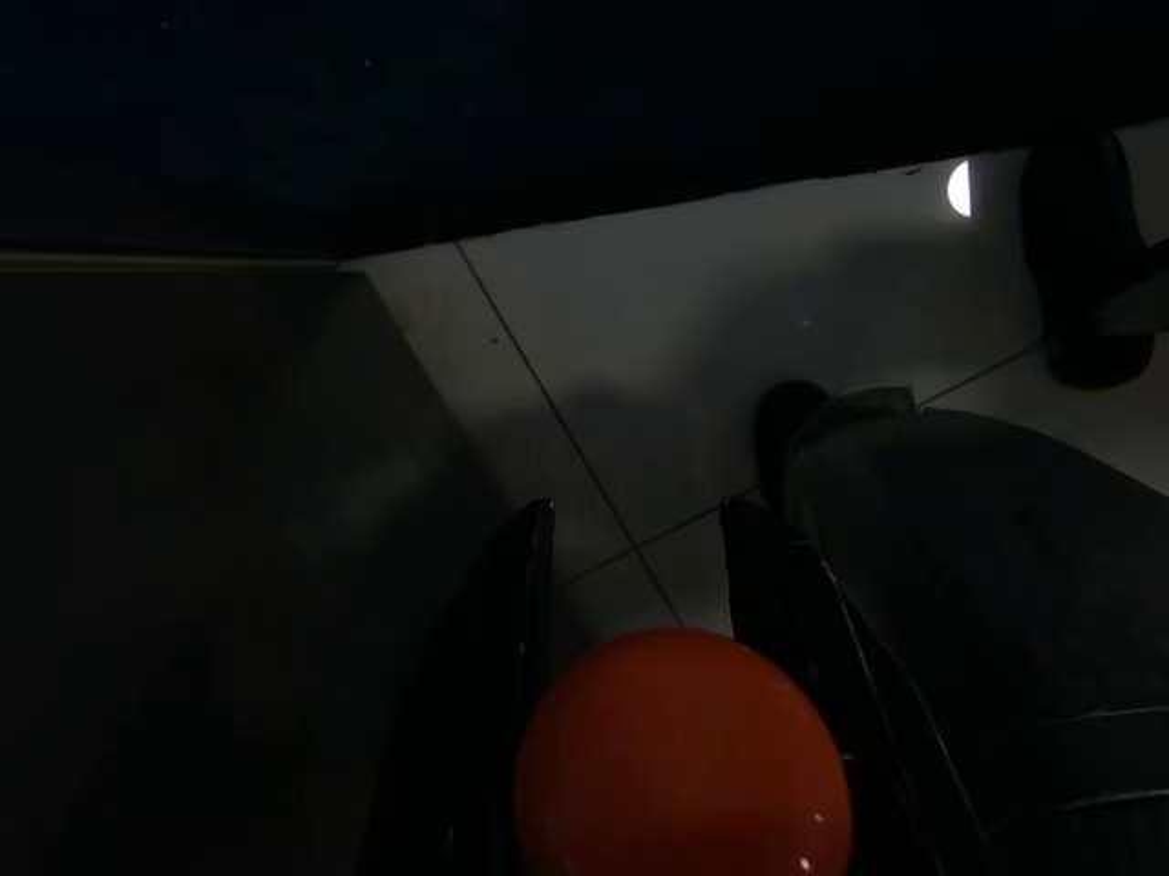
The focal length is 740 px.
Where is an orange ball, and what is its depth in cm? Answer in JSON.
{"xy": [676, 758], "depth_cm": 5.9}
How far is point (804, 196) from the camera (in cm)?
58.7
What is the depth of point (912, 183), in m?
0.58
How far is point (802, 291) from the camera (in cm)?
60.3
